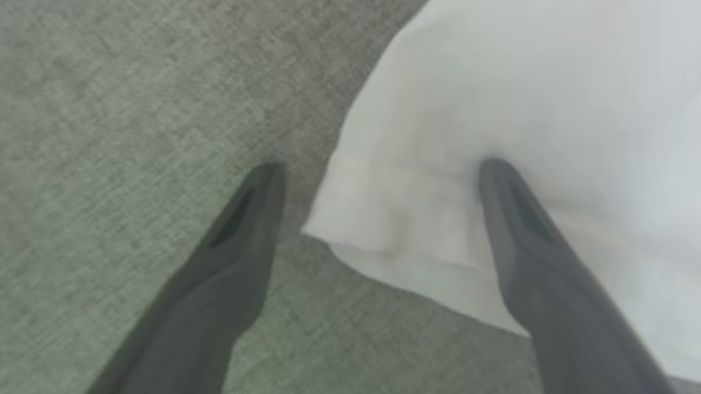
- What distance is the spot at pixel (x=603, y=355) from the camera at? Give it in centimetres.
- 6.4 cm
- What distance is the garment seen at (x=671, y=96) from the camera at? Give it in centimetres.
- 10.4 cm
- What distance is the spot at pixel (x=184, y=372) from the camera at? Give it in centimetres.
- 7.0 cm
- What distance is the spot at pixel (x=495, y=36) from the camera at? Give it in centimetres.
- 10.5 cm
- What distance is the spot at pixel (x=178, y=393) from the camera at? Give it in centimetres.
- 6.8 cm
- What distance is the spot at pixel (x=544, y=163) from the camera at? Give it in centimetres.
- 11.1 cm
